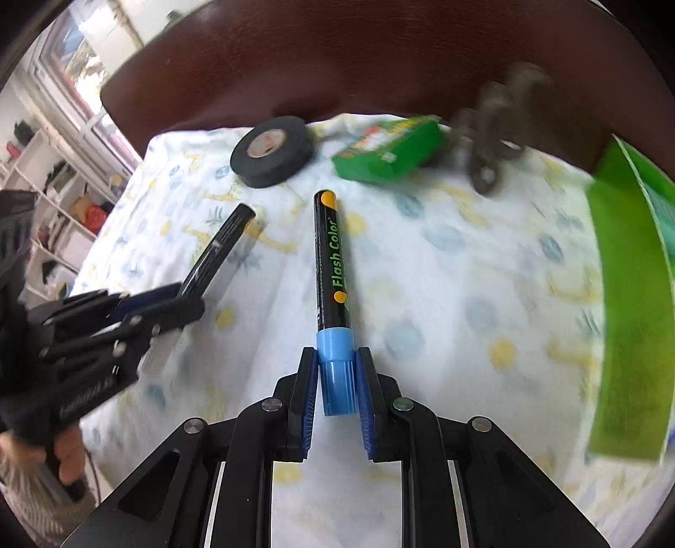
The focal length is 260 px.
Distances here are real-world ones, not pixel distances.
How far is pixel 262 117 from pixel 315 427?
0.846ft

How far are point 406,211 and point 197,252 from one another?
0.515 ft

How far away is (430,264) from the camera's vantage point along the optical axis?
140 millimetres

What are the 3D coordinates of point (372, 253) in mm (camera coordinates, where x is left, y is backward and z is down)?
(-21, -150, -21)

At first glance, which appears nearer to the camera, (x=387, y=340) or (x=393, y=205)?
(x=387, y=340)

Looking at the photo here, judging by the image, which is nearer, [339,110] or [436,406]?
[436,406]

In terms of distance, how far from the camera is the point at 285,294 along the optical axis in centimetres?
15.1

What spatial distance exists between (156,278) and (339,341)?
0.570 feet

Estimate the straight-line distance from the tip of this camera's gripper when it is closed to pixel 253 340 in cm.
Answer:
5.1

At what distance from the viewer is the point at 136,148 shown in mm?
287

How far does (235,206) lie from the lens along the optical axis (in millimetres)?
193

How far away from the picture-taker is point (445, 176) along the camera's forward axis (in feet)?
0.53

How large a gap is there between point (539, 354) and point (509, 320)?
0.03 m

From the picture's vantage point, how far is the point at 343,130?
0.19m

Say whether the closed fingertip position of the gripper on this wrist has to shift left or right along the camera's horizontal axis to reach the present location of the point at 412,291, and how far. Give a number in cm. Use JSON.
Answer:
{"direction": "right", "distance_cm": 4.0}

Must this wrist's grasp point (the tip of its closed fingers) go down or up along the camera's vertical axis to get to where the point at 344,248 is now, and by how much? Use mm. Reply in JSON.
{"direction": "up", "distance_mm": 61}

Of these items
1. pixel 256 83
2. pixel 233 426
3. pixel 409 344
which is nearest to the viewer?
pixel 233 426

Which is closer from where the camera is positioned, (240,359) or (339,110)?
(240,359)

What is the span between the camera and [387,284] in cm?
14.1

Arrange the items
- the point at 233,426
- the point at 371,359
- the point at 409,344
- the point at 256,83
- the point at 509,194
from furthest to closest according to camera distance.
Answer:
1. the point at 256,83
2. the point at 509,194
3. the point at 409,344
4. the point at 371,359
5. the point at 233,426

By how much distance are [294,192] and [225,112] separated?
0.14m

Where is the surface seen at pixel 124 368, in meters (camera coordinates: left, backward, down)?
(0.086, -0.076, 0.033)

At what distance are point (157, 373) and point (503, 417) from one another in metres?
0.21

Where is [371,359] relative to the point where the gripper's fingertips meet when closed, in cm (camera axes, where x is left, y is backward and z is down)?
(-1.3, 2.5, -0.7)

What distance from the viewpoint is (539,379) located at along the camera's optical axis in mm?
102

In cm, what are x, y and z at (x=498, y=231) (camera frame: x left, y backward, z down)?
(-10.3, -13.9, -3.6)

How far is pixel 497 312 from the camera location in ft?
0.40
